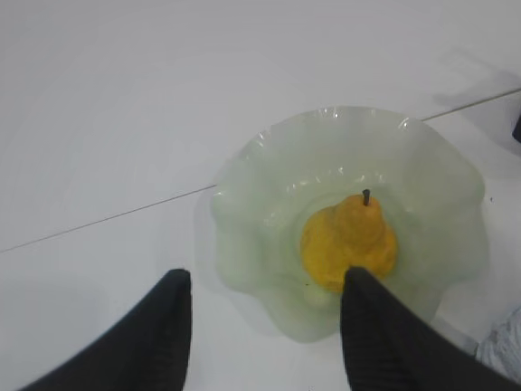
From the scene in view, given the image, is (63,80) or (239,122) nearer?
(239,122)

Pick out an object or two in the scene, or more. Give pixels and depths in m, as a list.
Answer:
- pear (349, 245): 0.328 m
- green plate (257, 184): 0.416 m

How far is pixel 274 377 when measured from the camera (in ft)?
1.151

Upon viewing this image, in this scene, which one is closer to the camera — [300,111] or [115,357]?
[115,357]

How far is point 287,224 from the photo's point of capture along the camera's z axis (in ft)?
1.386

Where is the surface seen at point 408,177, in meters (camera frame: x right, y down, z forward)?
(0.134, -0.017, 0.405)

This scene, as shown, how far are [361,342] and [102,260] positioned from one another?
38.7 cm

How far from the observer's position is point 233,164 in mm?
408

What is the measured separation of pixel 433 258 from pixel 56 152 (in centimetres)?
44.1

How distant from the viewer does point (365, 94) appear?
0.504m

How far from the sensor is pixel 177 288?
10.5 cm

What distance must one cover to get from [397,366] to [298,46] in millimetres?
542

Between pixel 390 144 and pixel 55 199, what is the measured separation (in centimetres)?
36.4

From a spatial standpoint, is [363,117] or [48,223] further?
[48,223]

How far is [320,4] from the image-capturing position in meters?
0.612

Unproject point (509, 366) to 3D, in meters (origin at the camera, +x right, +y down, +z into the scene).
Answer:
(0.119, 0.082, 0.218)

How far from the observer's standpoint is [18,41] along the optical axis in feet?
2.318

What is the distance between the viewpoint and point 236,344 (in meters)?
0.371
